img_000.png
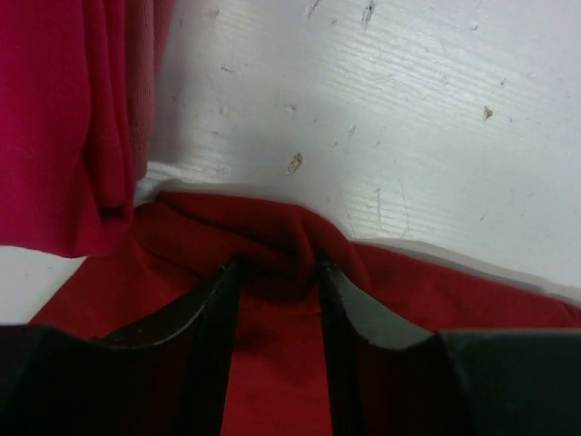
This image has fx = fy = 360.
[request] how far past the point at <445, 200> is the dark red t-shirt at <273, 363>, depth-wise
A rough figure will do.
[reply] 1 in
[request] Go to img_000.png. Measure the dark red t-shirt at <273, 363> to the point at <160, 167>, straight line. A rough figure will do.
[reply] 4 in
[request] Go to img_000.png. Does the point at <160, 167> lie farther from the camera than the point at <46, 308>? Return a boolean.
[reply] false
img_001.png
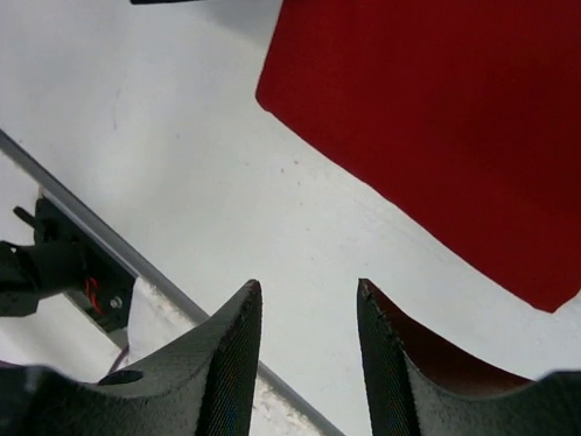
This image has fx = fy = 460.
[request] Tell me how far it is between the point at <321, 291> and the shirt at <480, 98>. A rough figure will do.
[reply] 7 in
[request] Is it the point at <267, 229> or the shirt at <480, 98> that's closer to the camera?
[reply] the shirt at <480, 98>
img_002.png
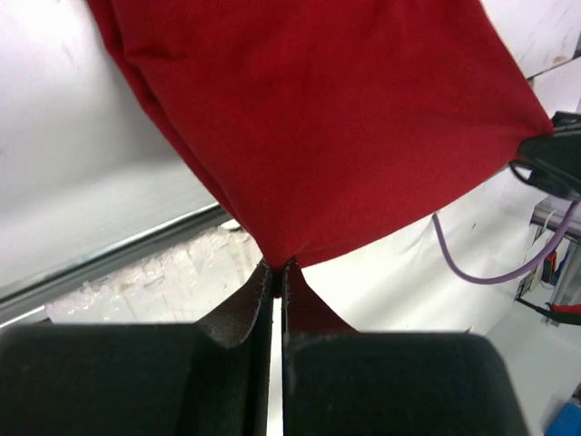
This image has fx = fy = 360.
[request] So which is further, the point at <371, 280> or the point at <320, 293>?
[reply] the point at <371, 280>
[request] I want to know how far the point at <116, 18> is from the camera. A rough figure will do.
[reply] 7 in
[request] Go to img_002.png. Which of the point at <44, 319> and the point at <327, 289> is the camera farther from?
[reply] the point at <327, 289>
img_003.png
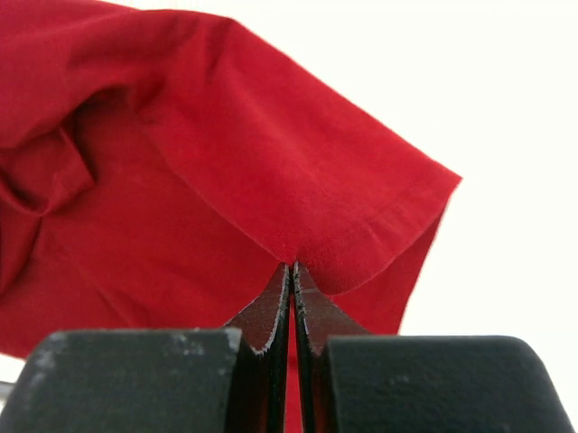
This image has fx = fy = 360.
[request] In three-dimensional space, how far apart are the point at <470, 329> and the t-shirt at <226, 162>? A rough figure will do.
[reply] 9 in
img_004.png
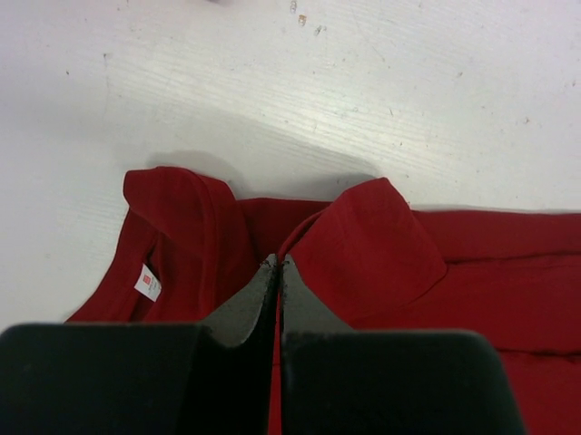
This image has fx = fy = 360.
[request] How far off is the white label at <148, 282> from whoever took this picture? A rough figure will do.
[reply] 11 in
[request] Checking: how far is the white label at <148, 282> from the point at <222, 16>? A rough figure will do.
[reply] 8 in
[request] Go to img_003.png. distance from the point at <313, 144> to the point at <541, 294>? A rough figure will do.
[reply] 9 in
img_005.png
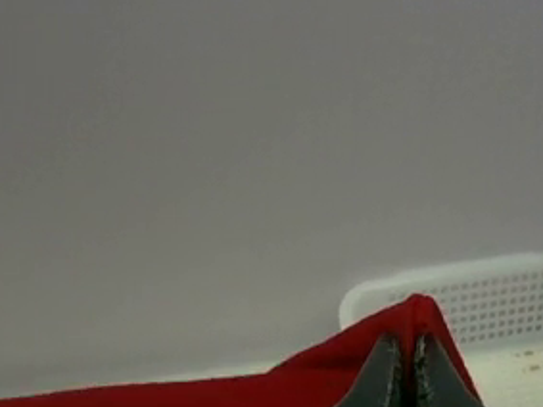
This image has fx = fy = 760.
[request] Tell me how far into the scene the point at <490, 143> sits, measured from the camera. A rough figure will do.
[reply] 24 in
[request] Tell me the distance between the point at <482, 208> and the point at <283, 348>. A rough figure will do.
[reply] 10 in
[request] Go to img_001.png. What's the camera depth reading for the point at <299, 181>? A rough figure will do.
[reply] 14 in
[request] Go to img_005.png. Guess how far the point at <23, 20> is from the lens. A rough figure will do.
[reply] 20 in
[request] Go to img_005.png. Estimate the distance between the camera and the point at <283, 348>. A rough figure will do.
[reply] 31 in
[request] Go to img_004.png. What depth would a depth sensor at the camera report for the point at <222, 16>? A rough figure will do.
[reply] 10 in
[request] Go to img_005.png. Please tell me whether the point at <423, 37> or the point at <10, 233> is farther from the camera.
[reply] the point at <10, 233>
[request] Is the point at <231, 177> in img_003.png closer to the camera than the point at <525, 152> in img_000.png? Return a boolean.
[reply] false
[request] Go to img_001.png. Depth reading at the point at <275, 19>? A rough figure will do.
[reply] 13 in
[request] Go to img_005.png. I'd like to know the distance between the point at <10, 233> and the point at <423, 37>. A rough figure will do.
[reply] 14 in
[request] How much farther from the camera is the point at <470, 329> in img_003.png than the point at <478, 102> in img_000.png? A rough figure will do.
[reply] 7 in
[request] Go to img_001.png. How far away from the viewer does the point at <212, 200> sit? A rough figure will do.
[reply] 16 in
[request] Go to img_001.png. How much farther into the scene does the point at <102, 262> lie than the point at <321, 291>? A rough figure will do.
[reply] 6 in
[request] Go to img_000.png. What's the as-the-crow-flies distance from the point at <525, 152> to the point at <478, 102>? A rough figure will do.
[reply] 1 in
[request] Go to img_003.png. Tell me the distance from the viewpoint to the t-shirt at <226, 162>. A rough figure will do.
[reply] 9 in
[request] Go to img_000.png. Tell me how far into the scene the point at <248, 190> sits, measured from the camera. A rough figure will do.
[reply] 5 in
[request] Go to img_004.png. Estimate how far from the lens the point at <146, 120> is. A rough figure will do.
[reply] 10 in
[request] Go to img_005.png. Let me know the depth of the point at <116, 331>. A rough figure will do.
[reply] 29 in
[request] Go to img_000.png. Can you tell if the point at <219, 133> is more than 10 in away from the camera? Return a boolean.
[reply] false
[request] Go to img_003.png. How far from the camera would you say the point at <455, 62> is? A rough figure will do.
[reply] 10 in
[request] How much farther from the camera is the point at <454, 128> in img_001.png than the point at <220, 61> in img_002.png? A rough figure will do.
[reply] 3 in
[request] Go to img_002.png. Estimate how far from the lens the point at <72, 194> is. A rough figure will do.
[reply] 8 in
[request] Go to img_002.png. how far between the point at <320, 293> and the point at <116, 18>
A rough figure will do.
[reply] 11 in
